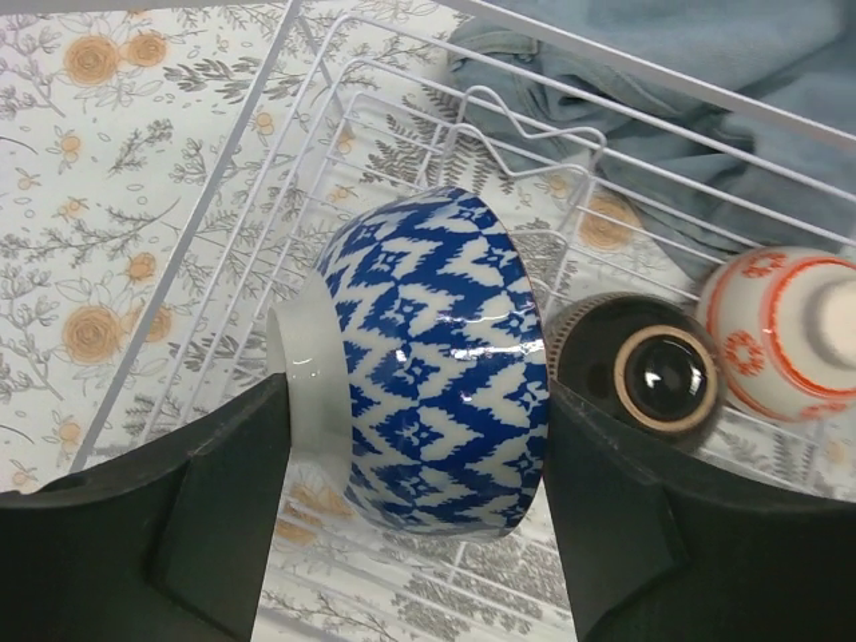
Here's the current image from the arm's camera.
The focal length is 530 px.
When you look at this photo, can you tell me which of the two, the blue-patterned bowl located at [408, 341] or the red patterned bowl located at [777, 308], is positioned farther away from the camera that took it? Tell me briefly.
I think the red patterned bowl.
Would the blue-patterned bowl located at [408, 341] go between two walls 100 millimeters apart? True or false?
true
